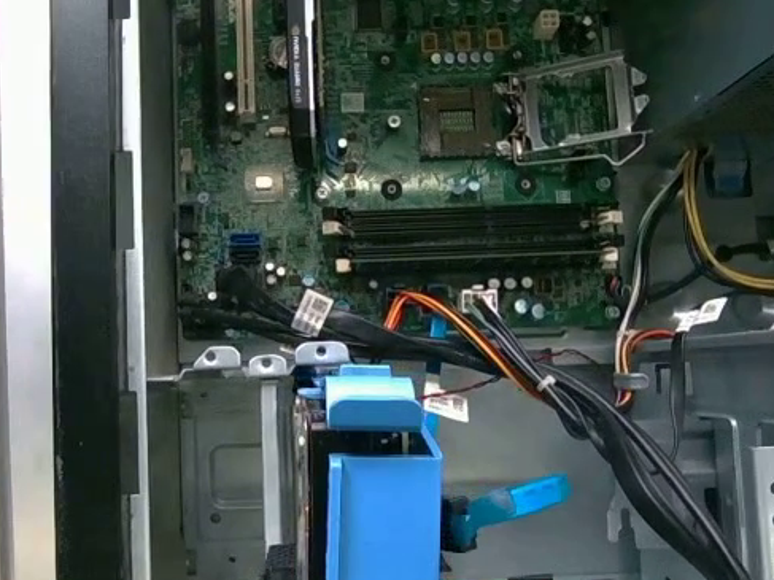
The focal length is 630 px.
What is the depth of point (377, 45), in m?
0.358
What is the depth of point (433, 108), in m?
0.353
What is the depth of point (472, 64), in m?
0.355
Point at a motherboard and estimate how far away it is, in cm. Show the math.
Location: (399, 108)
Endpoints: (178, 137), (619, 137)
Span in the image = 619 - 178 = 441 px
True span ~ 23.7 cm
Depth = focal length * true span / span in the image = 630 * 23.7 / 441 = 33.9 cm
